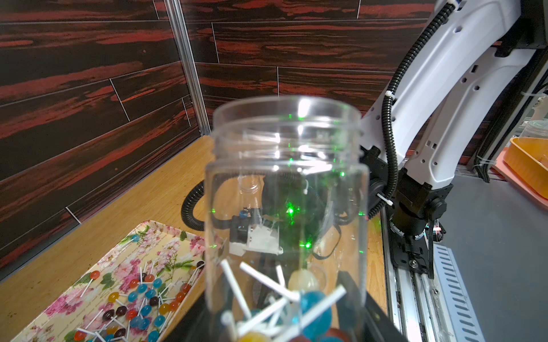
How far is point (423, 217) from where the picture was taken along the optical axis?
1.197 feet

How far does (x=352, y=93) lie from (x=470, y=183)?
428 millimetres

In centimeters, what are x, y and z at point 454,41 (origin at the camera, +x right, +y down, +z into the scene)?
(18.1, -12.9, 20.0)

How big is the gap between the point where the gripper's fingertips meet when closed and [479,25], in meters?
0.293

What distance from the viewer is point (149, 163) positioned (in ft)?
2.075

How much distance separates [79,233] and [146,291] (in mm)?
252

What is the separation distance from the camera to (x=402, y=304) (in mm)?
332

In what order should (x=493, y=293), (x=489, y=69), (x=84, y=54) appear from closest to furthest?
(x=489, y=69) → (x=493, y=293) → (x=84, y=54)

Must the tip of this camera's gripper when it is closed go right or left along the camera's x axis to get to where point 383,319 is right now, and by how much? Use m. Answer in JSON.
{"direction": "right", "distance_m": 0.033}

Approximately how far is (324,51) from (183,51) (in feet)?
1.608

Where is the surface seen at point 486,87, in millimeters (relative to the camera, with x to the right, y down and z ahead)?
(260, -102, 243)

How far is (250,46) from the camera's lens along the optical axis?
0.627m

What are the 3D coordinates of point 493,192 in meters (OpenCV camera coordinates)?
(0.599, 0.051, 0.541)

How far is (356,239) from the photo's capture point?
0.068 meters

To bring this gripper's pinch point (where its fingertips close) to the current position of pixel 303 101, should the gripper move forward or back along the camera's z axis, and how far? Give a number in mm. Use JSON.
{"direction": "back", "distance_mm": 39}

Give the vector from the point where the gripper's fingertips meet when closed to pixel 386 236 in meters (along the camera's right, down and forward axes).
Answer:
(0.238, 0.085, 0.341)

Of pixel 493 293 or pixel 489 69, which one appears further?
pixel 493 293

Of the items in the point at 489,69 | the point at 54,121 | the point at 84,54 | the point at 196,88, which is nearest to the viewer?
the point at 489,69

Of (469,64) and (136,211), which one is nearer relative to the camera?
(469,64)

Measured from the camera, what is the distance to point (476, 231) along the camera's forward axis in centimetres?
44.2

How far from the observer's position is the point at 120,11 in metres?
0.489

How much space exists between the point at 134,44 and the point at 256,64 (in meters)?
0.346

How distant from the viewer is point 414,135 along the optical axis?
0.770ft

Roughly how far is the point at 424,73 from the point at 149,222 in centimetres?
56.7

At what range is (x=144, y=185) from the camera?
0.569 m

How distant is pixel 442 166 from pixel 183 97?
0.798 meters
